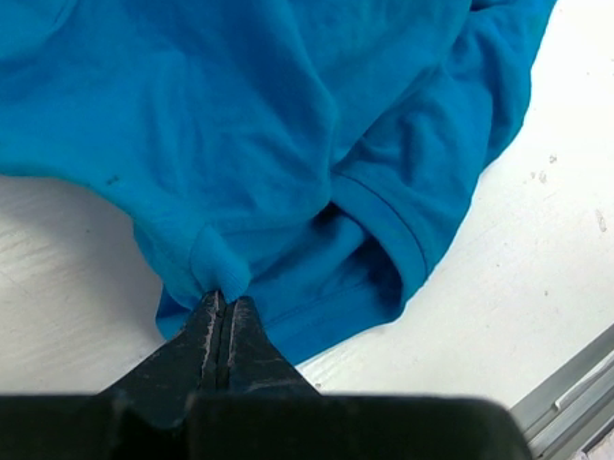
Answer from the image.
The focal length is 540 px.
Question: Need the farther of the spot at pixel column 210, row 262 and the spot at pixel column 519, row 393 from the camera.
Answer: The spot at pixel column 519, row 393 is deeper.

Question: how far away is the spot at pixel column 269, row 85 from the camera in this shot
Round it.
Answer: Depth: 20 cm.

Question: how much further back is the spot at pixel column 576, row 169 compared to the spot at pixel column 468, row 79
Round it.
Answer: 8 cm, approximately.

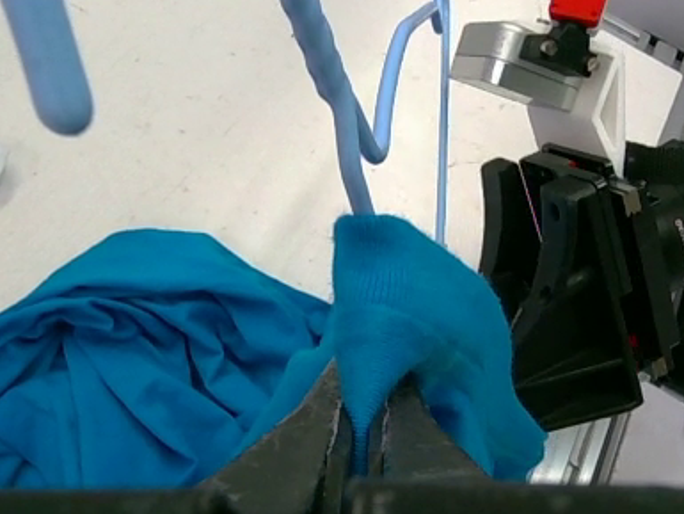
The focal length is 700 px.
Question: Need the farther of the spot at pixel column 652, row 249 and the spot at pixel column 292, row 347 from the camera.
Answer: The spot at pixel column 292, row 347 is deeper.

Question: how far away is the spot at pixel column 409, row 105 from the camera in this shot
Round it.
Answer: Depth: 55 cm.

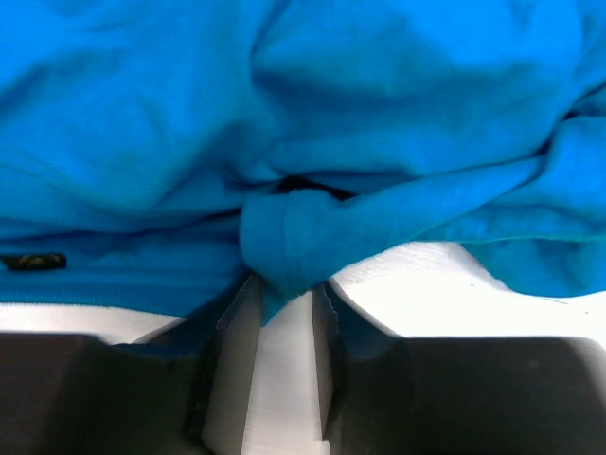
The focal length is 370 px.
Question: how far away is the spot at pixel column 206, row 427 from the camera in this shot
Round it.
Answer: Depth: 7 cm.

